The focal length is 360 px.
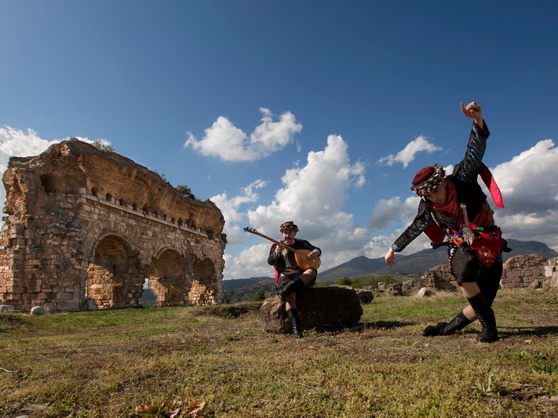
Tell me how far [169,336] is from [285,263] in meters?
2.23

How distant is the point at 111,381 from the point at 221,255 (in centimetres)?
2507

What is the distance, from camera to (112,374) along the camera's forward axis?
9.67 ft

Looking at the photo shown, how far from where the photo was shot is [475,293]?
3.72 meters

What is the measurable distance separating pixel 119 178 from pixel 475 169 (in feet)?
56.3

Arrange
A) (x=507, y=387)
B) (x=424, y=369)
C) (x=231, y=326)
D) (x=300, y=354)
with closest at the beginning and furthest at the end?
(x=507, y=387), (x=424, y=369), (x=300, y=354), (x=231, y=326)

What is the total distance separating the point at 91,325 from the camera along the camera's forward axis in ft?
29.8

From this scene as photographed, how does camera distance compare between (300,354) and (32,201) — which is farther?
(32,201)

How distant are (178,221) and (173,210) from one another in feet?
3.50

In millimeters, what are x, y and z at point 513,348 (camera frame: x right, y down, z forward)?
(2126, 1266, 3217)

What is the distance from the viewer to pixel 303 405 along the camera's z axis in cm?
208

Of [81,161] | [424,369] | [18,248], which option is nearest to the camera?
[424,369]

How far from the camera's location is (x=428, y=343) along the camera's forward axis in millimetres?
3865

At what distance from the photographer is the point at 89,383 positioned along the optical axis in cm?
265

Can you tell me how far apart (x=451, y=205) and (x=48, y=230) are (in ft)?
48.3

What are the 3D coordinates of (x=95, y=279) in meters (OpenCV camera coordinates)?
(-9.21, 3.55, 18.13)

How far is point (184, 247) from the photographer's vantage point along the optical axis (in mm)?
22823

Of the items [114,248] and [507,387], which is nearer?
[507,387]

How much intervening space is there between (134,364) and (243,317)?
7.47 meters

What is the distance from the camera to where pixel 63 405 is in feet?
7.17

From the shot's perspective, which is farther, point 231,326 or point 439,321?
point 231,326

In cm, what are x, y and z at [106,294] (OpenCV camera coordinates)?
(-839, 417, 1756)

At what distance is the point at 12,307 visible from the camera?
482 inches
